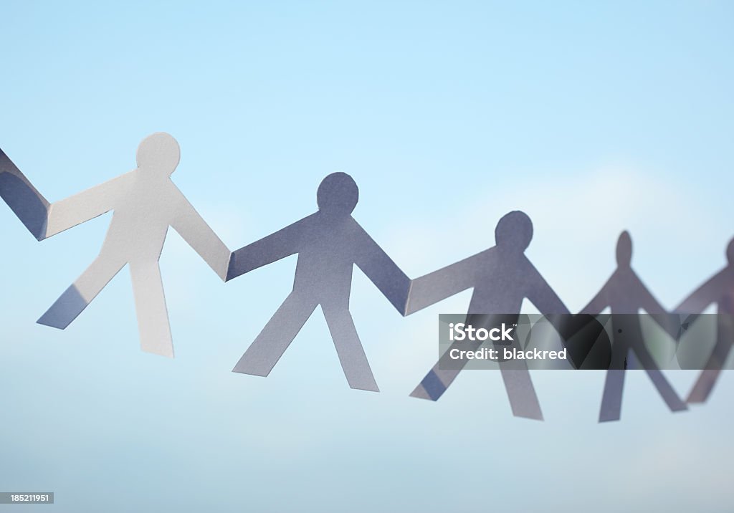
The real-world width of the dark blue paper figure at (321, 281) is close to 8.9cm.
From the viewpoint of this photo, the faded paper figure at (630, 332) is 51.8cm away.
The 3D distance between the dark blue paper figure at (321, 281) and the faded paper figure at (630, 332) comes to 15.8cm.
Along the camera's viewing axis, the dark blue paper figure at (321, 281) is 50.7cm out.
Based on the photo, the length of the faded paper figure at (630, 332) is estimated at 9.3cm.
